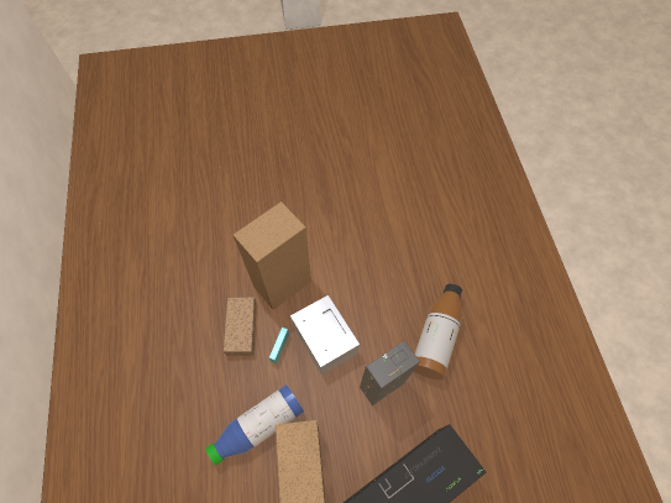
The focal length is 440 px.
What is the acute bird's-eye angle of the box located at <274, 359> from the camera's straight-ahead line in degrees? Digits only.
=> 19
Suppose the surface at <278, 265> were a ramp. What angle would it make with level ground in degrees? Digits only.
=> 90
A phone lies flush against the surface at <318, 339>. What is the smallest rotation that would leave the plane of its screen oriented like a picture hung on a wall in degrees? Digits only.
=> 90
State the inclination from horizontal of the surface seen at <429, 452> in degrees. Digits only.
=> 0
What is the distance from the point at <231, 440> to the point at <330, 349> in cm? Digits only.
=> 19.7
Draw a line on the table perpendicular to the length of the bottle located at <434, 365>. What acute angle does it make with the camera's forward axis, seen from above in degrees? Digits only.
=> 68
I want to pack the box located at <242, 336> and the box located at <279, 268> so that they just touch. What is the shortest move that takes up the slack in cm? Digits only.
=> 1.4
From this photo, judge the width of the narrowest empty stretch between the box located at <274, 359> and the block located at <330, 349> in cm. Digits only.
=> 1.1
